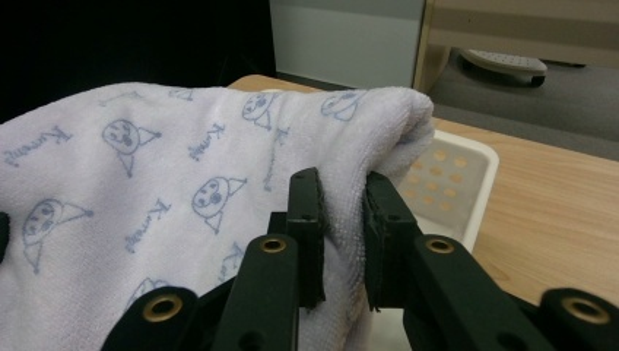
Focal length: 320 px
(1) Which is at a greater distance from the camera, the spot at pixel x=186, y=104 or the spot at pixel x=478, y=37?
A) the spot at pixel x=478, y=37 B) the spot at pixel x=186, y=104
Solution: A) the spot at pixel x=478, y=37
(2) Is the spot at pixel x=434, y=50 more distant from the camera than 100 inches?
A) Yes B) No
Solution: B) No
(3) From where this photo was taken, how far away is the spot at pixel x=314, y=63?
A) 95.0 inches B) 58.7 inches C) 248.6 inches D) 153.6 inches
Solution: B) 58.7 inches
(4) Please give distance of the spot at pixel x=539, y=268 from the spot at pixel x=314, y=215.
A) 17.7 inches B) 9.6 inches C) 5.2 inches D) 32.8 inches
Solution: B) 9.6 inches
